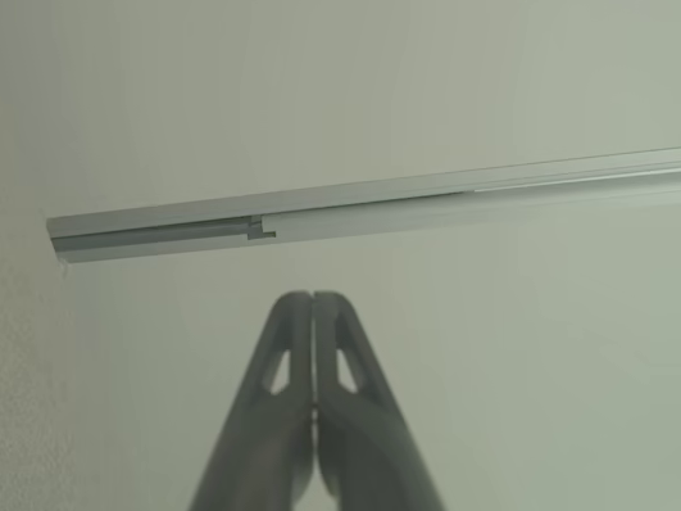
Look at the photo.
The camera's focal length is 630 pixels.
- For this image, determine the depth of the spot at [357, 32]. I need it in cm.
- 65.7 cm
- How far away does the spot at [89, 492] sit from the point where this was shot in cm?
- 41.2 cm
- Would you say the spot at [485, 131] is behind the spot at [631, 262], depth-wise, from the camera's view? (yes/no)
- no
